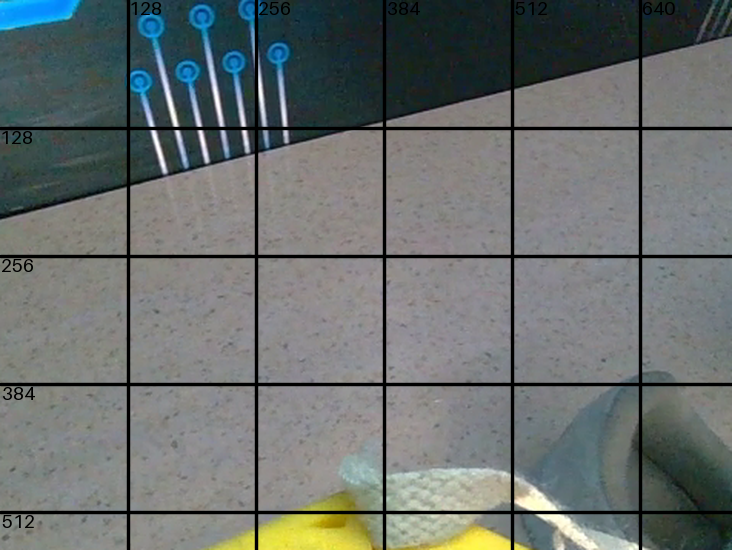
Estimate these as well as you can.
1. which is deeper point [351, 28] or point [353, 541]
point [351, 28]
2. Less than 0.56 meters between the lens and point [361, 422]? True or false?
true
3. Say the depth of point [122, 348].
0.401 meters
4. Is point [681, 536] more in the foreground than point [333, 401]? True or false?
true
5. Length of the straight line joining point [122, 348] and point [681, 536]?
0.348 meters
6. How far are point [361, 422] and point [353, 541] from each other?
0.304 meters
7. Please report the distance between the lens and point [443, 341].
0.413 meters
